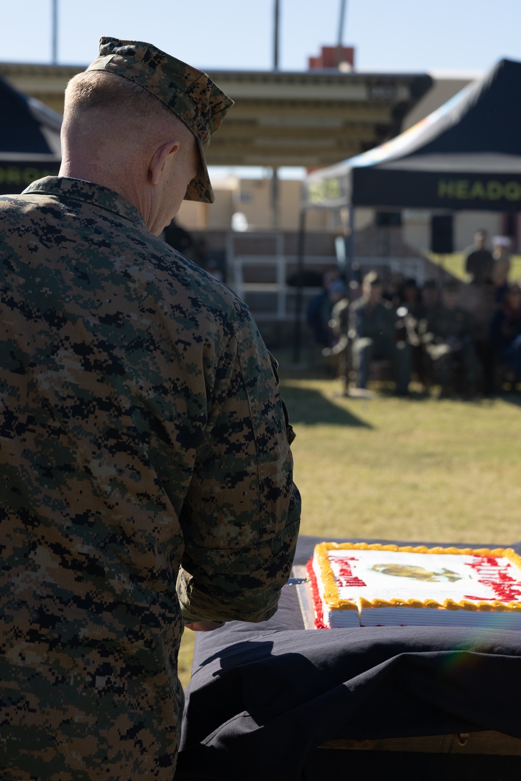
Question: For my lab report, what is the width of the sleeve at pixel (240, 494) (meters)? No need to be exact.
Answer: roughly 0.2 meters

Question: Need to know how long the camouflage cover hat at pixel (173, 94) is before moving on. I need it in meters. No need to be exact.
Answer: It's about 0.3 meters long.

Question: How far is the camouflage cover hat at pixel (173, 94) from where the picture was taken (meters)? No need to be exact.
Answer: Maybe 2.0 meters.

